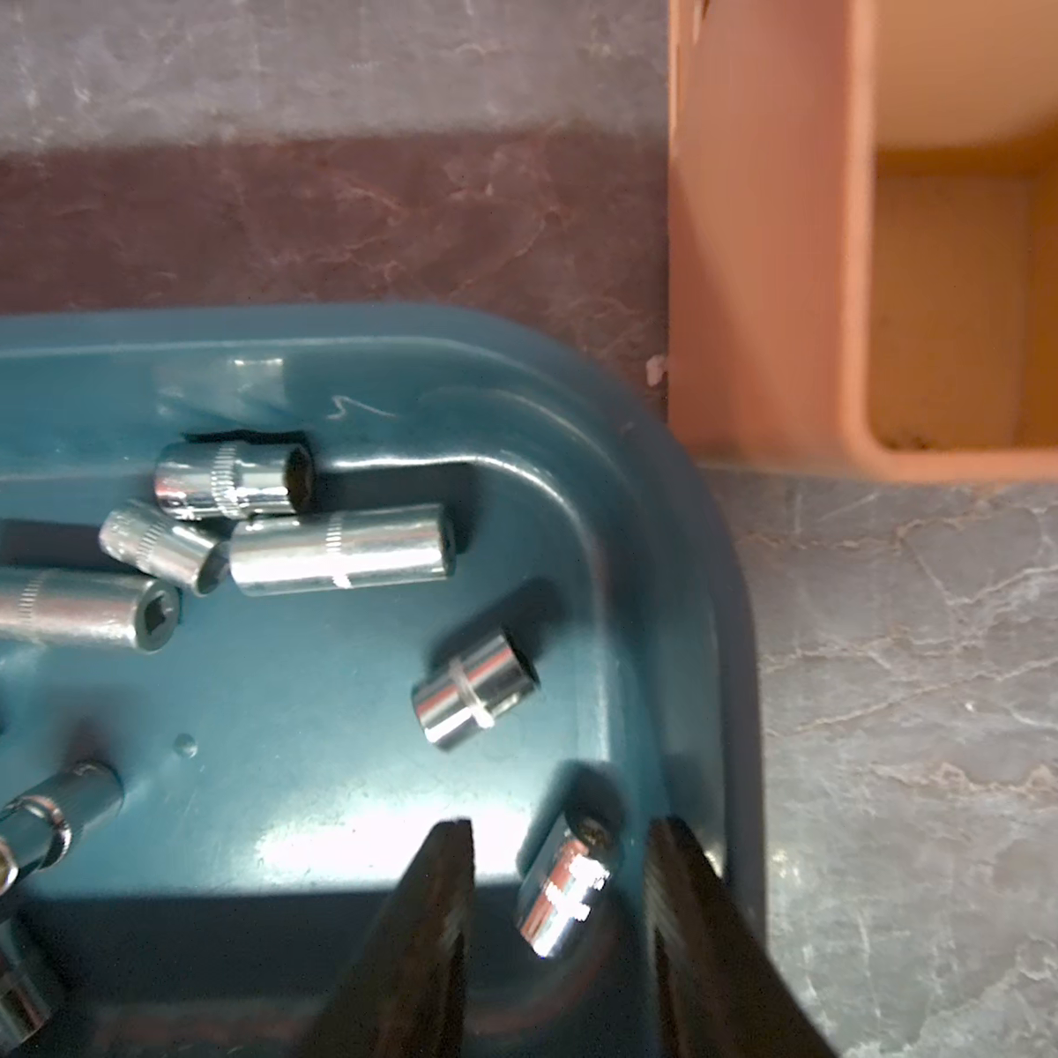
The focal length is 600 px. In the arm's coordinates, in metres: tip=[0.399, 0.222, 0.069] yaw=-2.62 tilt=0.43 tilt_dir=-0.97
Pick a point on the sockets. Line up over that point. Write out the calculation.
Sockets: at (338, 557)
Going straight down, the gripper lands at: (558, 732)
Gap right in the picture: about -0.049 m
Gap up in the picture: about 0.041 m
Picture right, in the arm's axes = (cos(yaw), sin(yaw)) = (cos(-2.62), sin(-2.62)) = (-0.867, -0.498)
Picture up, in the arm's axes = (-sin(yaw), cos(yaw)) = (0.498, -0.867)
Move = gap right * picture right + gap up * picture up = -0.049 * (-0.867, -0.498) + 0.041 * (0.498, -0.867) = (0.063, -0.011) m
New position = tip + move = (0.399, 0.222) + (0.063, -0.011) = (0.462, 0.211) m
Length of the move = sqrt(0.063^2 + (-0.011)^2) = 0.064 m
Already lined up (within 0.02 m)? 0.064 >= 0.02, so no
